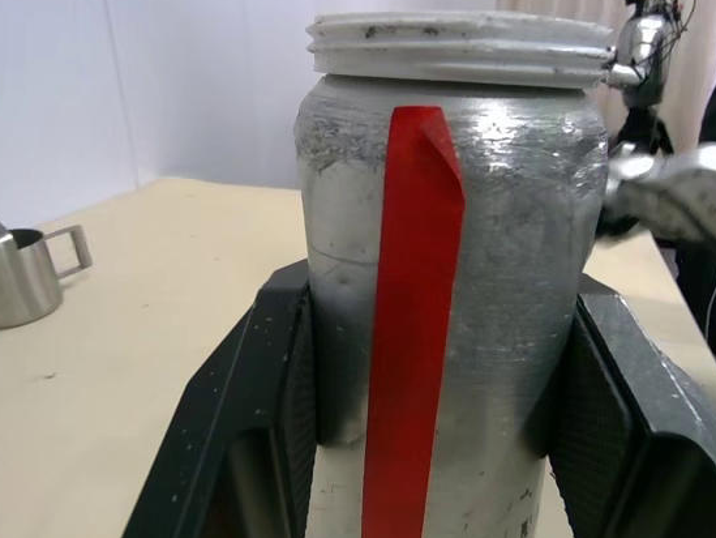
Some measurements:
[request] If you measured the lid located at x=468, y=46 with a tape, what would you get along its longest side? Round it.
[reply] 4 cm.
